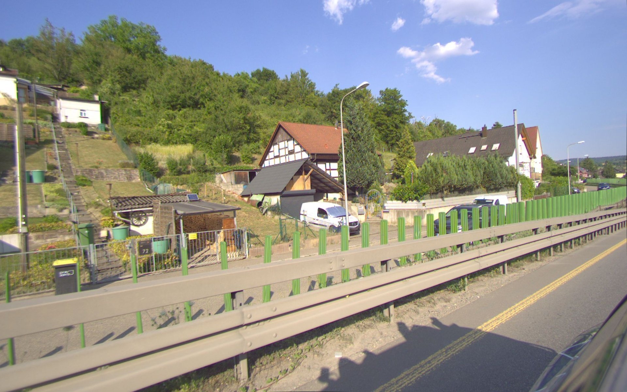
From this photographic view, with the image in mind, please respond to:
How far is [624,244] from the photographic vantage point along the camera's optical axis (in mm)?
9627

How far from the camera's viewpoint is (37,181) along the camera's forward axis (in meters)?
23.5

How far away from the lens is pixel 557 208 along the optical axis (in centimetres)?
1552

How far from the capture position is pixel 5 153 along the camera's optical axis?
90.4 feet

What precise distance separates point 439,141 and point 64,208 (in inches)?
1978

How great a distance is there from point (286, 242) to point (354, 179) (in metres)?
11.3

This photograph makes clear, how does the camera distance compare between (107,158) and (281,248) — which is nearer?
(281,248)

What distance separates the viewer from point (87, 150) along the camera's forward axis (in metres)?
33.4

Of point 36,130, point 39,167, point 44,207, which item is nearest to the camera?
point 44,207

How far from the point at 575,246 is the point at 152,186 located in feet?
84.6

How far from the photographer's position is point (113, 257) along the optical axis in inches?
498

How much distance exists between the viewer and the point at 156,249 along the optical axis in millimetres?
12578

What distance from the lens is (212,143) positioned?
130 feet

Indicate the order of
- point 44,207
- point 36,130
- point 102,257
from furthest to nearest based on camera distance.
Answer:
point 36,130
point 44,207
point 102,257

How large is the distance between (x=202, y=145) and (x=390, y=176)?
25.2 meters

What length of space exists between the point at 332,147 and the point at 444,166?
13.1 metres

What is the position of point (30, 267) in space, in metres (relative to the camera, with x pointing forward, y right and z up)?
(10.69, -9.20, -2.39)

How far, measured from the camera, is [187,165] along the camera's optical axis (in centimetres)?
3398

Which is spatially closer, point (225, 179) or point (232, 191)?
point (232, 191)

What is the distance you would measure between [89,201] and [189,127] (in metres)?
25.6

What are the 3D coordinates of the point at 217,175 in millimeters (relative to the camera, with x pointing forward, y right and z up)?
(30903, -8810, 1567)

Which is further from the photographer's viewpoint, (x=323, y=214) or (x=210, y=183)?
(x=210, y=183)

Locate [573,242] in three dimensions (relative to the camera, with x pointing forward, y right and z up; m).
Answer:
(9.50, 7.73, -1.41)
